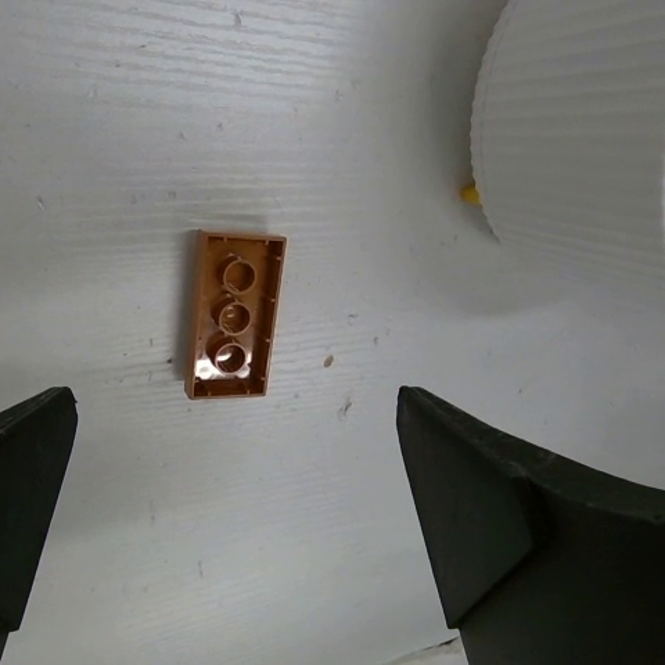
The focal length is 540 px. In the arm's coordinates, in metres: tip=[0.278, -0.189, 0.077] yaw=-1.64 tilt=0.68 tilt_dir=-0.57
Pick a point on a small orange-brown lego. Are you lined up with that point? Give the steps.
Small orange-brown lego: pixel (234, 316)
Where the gripper would land if lowered straight down: (176, 334)
Offset right in the image ≈ 0.021 m
Offset up in the image ≈ 0.006 m
Image right, in the arm's axes = (cos(yaw), sin(yaw)) = (cos(-1.64), sin(-1.64)) = (-0.069, -0.998)
Image up, in the arm's axes = (-sin(yaw), cos(yaw)) = (0.998, -0.069)
Move = offset right × image right + offset up × image up = 0.021 × (-0.069, -0.998) + 0.006 × (0.998, -0.069) = (0.005, -0.021) m
New position = tip + move = (0.278, -0.189) + (0.005, -0.021) = (0.283, -0.210) m
Length of the move = √(0.005² + (-0.021)²) = 0.022 m
Lined up (within 0.02 m)? 0.022 ≥ 0.02, so no
